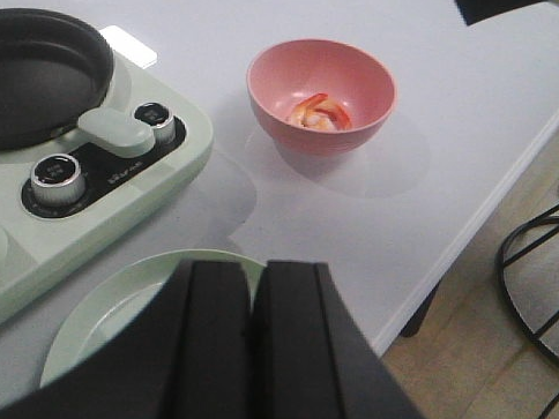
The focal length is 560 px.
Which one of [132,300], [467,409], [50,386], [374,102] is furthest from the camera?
[467,409]

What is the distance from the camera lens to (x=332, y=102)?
0.552m

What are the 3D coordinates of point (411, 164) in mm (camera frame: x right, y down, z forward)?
(123, -42, 534)

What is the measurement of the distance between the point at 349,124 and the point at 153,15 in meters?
0.283

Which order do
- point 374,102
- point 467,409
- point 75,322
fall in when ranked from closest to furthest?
1. point 75,322
2. point 374,102
3. point 467,409

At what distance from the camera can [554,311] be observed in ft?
4.675

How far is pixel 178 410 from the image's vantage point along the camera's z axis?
0.075 meters

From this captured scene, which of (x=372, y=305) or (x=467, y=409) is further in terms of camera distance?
(x=467, y=409)

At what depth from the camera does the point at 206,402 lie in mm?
76

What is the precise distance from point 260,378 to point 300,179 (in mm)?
425

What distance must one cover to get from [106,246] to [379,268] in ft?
0.690

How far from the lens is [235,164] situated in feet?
1.676

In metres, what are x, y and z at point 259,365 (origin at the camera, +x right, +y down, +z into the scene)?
(-0.003, 0.024, 0.089)

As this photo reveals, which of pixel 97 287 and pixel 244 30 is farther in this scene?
pixel 244 30

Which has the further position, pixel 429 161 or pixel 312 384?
pixel 429 161

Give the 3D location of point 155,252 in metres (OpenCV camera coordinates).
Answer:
(-0.097, 0.033, 0.442)

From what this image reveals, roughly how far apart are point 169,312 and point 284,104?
468 millimetres

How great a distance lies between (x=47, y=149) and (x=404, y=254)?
291 millimetres

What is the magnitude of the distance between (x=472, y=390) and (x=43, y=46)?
1127 mm

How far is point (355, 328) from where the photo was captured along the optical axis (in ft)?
0.308

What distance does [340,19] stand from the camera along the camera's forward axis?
0.682 metres

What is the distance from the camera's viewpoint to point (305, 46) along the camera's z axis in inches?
21.43

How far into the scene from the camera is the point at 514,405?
49.55 inches
